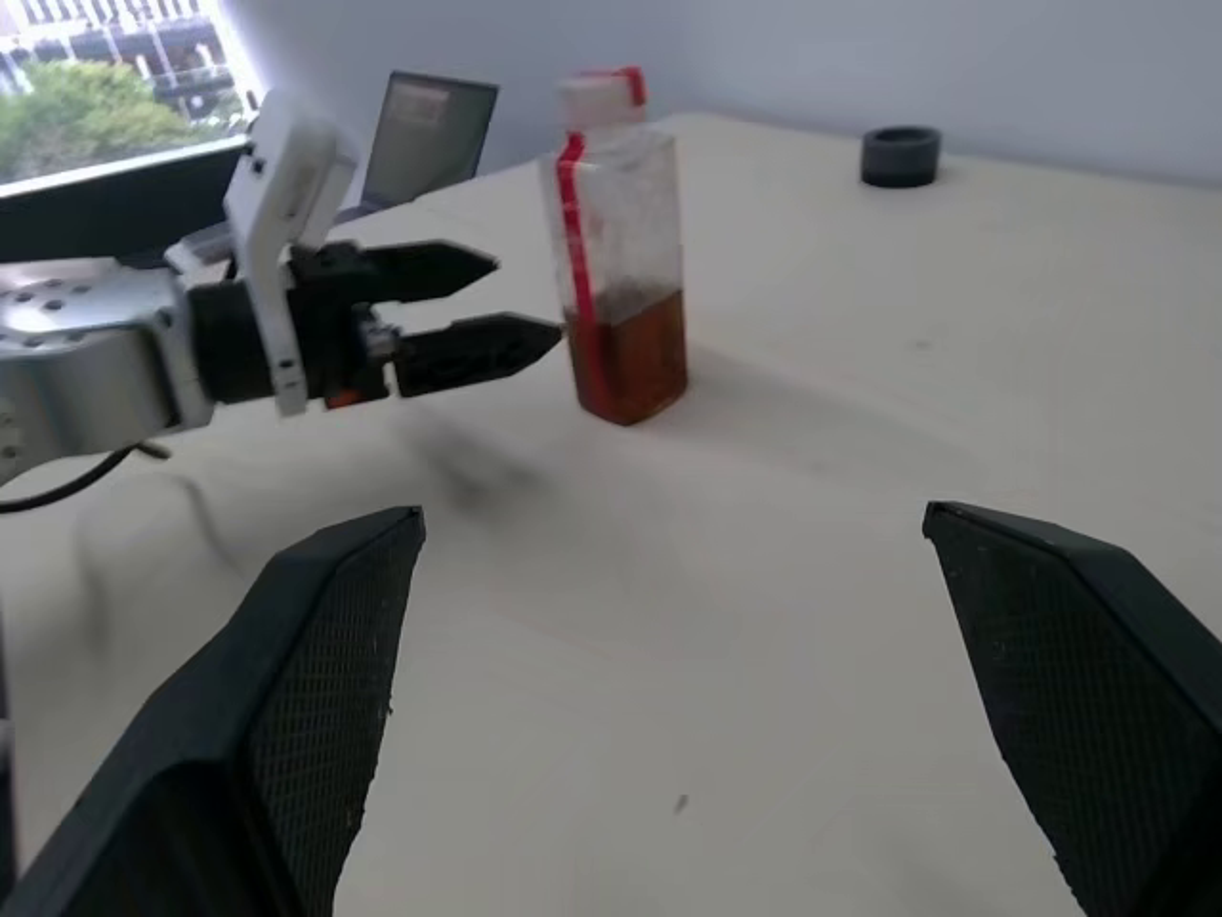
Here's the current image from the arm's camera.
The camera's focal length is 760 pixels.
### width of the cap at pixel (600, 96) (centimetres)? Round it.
2

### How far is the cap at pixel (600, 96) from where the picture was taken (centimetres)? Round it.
33

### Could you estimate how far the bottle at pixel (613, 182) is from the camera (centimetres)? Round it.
34

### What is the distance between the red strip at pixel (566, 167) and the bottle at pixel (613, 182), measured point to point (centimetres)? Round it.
2

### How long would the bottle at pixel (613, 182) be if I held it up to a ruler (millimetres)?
166

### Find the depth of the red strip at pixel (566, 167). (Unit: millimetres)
333

